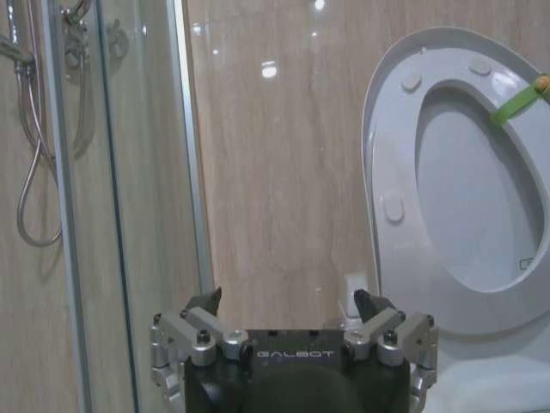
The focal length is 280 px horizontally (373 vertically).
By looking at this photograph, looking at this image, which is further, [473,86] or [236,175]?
[236,175]

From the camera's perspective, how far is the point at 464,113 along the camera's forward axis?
1.850 feet

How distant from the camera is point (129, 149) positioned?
0.527 meters

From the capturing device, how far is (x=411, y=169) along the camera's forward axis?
1.661 feet

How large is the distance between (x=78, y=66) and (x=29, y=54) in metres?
0.614

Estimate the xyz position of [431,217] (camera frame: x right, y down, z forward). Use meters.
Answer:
(0.308, 0.009, 0.541)

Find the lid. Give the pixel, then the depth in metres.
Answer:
(467, 198), 0.543 metres

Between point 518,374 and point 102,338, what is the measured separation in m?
0.670

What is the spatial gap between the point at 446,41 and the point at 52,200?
44.65 inches

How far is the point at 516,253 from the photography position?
0.520 metres

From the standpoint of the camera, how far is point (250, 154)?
2.803 ft

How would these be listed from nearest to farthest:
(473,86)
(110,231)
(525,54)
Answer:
1. (110,231)
2. (473,86)
3. (525,54)

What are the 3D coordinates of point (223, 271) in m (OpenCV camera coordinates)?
(-0.156, 0.137, 0.846)

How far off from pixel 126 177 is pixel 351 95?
63.6 centimetres

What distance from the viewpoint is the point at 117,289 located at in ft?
1.428

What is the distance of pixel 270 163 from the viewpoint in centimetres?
84.9

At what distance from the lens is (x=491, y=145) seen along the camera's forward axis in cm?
54.5

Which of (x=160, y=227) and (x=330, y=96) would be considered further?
(x=330, y=96)
